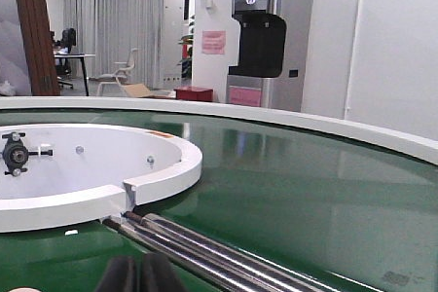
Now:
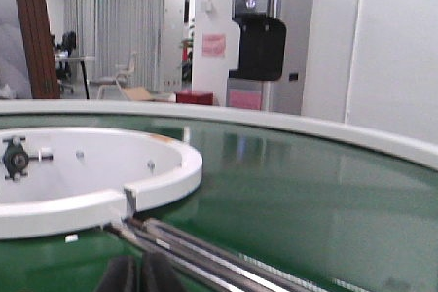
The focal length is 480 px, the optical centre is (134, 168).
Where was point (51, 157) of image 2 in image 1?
[50, 152]
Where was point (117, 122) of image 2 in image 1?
[116, 118]
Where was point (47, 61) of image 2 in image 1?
[46, 58]
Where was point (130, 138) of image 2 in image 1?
[130, 134]
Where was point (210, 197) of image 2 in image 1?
[210, 191]
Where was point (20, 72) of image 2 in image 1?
[20, 69]
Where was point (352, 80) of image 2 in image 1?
[352, 77]
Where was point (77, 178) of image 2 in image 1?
[76, 174]
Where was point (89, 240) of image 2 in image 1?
[88, 234]
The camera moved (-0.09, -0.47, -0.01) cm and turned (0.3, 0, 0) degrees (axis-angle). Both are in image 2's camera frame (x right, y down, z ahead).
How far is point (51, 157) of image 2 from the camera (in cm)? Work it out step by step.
In image 1: (50, 152)
Lens distortion: small
Without the rotation = (50, 152) rotated by (-0.3, 0, 0) degrees = (50, 155)
Disparity in y = 155 - 157 = -2 px, too small to triangulate
Depth ≈ 116.8 cm
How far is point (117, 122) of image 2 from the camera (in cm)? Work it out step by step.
In image 1: (116, 118)
Lens distortion: small
Without the rotation = (116, 118) rotated by (-0.3, 0, 0) degrees = (116, 121)
Disparity in x = 116 - 117 = -1 px, too small to triangulate
Depth ≈ 156.4 cm
